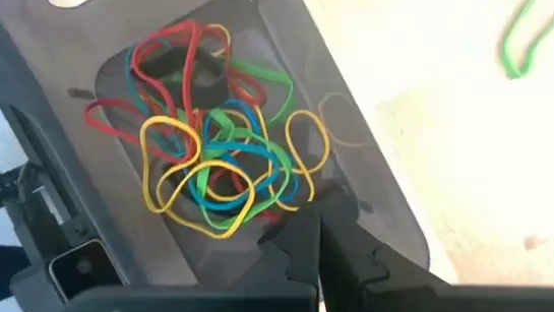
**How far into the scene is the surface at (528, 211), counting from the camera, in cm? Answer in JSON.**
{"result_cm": 21.1}

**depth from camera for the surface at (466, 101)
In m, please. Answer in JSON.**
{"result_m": 0.208}

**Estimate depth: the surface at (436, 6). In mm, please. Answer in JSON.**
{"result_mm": 204}

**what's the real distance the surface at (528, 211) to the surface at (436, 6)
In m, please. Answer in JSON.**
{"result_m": 0.143}

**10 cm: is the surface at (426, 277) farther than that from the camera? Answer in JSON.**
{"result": false}

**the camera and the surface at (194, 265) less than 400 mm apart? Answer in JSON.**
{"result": true}

